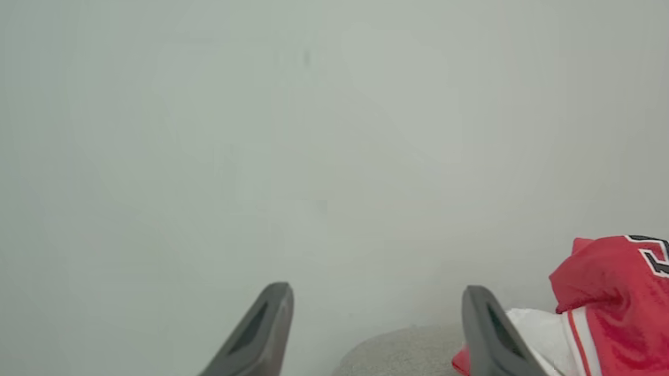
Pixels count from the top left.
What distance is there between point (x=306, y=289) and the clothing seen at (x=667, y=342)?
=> around 40.9 centimeters
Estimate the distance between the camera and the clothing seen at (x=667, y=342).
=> around 22.1 centimeters
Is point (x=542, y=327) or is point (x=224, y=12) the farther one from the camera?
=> point (x=224, y=12)
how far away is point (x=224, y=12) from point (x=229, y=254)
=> around 25.9 centimeters
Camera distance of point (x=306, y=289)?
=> around 55.3 centimeters
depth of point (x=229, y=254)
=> around 53.5 centimeters
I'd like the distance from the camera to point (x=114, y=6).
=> around 46.7 centimeters
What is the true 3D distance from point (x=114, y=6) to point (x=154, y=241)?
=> around 24.1 centimeters
